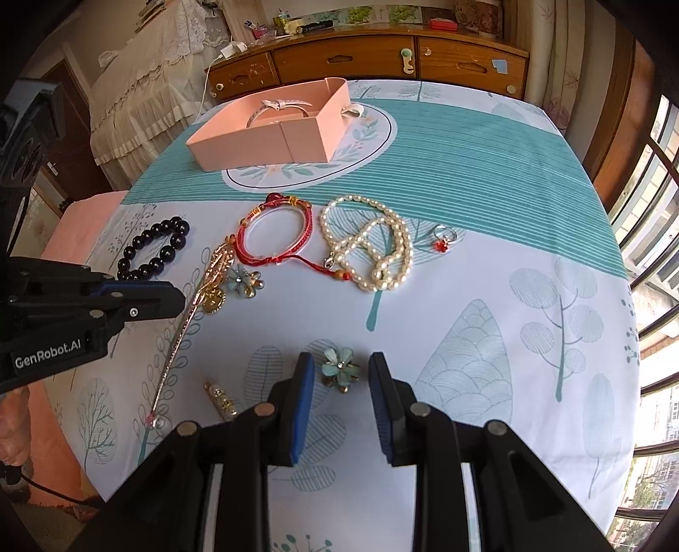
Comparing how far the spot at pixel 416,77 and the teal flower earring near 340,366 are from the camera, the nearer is the teal flower earring near 340,366.
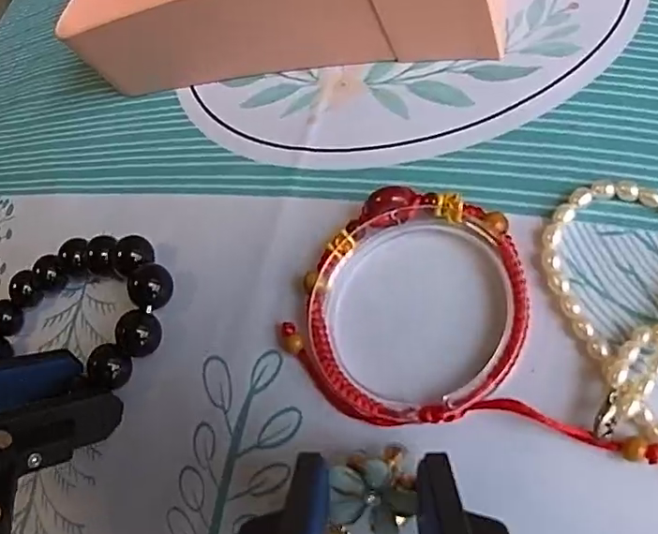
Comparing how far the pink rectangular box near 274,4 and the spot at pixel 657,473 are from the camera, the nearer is the spot at pixel 657,473.
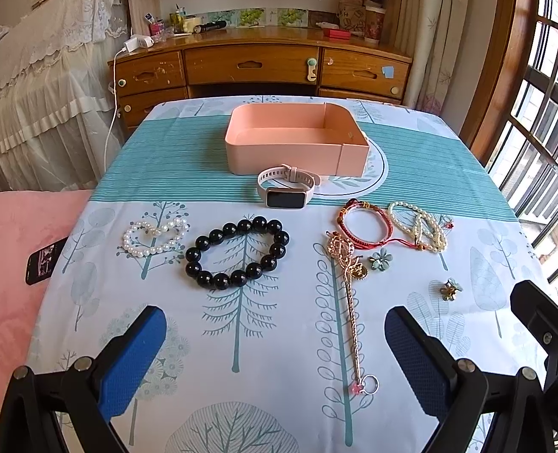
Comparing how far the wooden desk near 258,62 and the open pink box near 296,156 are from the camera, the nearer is the open pink box.
